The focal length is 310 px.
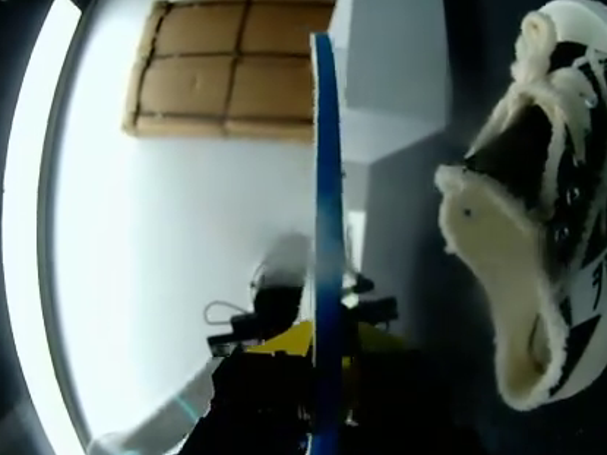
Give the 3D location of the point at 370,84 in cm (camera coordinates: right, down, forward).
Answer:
(7.8, -17.2, 33.7)

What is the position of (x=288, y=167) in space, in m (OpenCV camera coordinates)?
(-0.077, -0.302, 1.551)

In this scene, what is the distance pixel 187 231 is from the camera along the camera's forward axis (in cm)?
154.4

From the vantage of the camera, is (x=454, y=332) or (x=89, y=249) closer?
(x=454, y=332)

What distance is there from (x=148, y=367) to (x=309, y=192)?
1.417 meters

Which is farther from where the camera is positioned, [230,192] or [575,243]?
[230,192]

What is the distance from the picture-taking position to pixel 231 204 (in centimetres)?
155.1

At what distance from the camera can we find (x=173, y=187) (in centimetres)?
152.7

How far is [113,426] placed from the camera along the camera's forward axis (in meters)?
1.544

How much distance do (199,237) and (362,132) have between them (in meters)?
1.285

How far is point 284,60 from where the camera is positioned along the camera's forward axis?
4.516ft

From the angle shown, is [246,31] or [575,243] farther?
[246,31]

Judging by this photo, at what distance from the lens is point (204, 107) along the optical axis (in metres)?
1.406

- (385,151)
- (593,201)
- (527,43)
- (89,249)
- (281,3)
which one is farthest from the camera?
(89,249)

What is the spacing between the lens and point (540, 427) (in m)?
0.146

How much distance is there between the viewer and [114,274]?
152.6 cm

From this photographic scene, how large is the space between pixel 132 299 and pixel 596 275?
1866 mm

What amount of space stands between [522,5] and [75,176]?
2.046 m

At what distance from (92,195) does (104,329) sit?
0.794 m

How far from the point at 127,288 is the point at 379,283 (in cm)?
150.6

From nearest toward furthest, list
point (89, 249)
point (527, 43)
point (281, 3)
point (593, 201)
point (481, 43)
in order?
1. point (593, 201)
2. point (527, 43)
3. point (481, 43)
4. point (281, 3)
5. point (89, 249)

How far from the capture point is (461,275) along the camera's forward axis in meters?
0.307

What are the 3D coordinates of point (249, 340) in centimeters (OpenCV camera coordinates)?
(-3.9, 7.9, 20.7)
